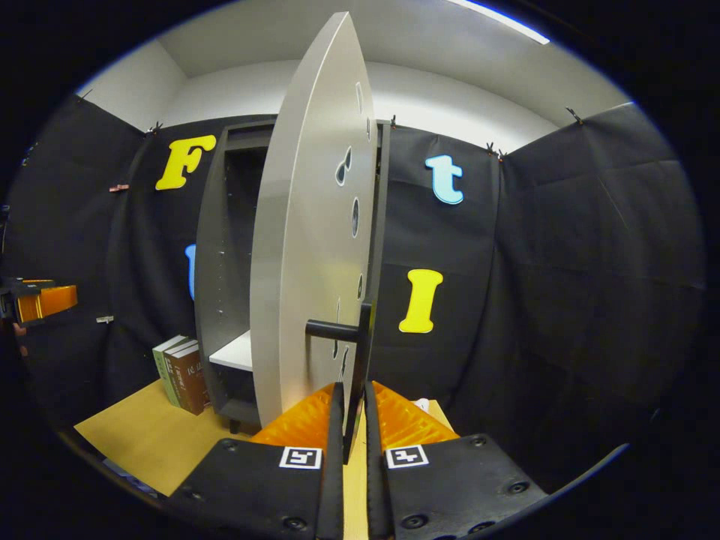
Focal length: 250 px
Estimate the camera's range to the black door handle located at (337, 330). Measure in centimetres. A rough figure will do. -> 14 centimetres
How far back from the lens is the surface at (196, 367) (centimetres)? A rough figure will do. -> 52 centimetres
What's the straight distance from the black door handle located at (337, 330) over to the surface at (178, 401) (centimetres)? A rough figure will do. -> 76 centimetres
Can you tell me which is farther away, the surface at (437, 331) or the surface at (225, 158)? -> the surface at (437, 331)
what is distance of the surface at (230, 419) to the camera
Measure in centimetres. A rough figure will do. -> 46 centimetres
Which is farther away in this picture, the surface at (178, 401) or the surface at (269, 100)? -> the surface at (269, 100)
